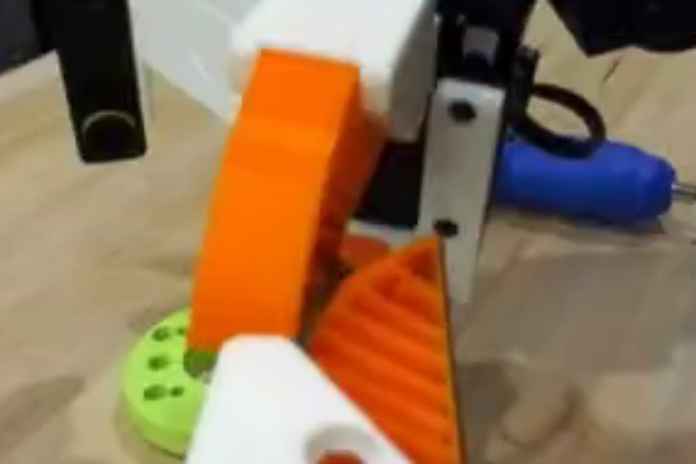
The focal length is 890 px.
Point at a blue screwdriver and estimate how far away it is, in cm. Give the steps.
Location: (616, 189)
Opposite edges: (599, 223), (611, 143)
Apparent span = sqrt((611 - 599)^2 + (223 - 143)^2) = 81 px
Physical span: about 4.5 cm
Depth = focal length * physical span / apparent span = 890 * 4.5 / 81 = 49.4 cm
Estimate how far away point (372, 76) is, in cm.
18.1
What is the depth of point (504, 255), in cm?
49.0
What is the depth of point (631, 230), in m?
0.510
